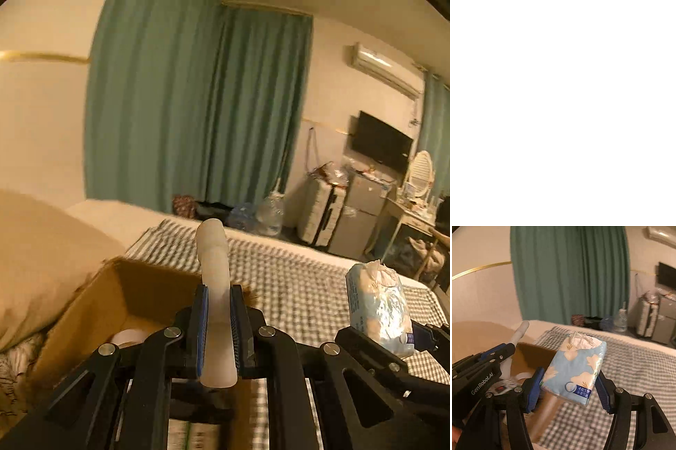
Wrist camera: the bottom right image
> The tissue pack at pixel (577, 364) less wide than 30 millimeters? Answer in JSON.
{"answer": false}
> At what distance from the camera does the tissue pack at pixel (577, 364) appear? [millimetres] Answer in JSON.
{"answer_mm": 96}
